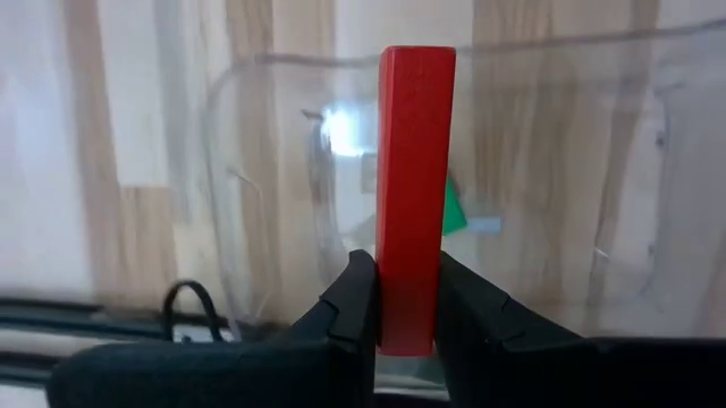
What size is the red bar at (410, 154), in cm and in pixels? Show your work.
Physical size ~ 7.4 cm
Edge pixels: (398, 355), (418, 46)
Size in the image = sqrt((418 - 398)**2 + (355 - 46)**2) = 310 px
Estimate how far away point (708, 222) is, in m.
0.236
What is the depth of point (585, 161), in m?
0.237
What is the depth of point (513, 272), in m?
0.259
